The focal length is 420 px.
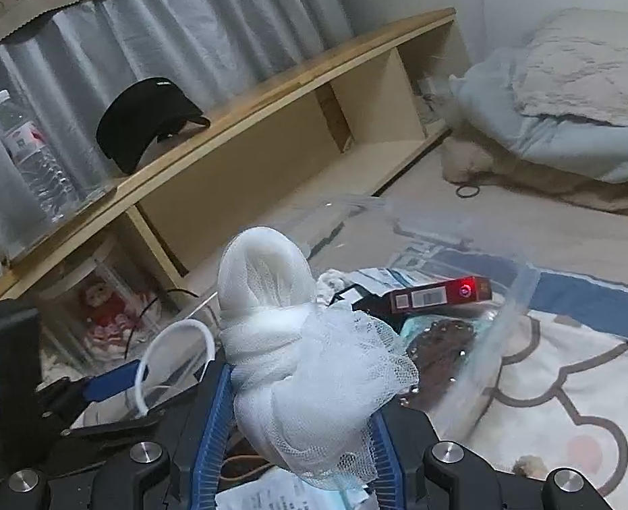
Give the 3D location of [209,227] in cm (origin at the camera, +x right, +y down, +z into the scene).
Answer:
(-23.7, -6.3, 92.7)

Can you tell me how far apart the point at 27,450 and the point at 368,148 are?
1058mm

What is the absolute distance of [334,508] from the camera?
22.9 centimetres

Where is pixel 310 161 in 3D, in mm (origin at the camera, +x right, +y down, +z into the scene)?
(-8, -248, 1089)

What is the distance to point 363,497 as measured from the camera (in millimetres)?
234

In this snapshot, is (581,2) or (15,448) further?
(581,2)

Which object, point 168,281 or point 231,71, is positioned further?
point 231,71

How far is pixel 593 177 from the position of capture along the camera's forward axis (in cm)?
57.9

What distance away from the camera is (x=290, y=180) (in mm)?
1051

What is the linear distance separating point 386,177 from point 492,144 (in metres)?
0.271

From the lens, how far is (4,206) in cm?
66.2

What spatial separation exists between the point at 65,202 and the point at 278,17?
76.1cm

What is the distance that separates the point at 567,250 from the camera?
0.566 metres

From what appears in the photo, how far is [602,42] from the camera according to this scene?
21.78 inches

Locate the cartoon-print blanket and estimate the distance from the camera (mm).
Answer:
(595, 405), 351 mm

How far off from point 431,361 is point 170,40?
89.1 centimetres

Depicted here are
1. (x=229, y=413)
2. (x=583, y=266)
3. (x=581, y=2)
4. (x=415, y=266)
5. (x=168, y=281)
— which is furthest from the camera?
(x=581, y=2)

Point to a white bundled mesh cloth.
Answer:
(292, 337)

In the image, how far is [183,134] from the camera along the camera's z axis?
62.5cm
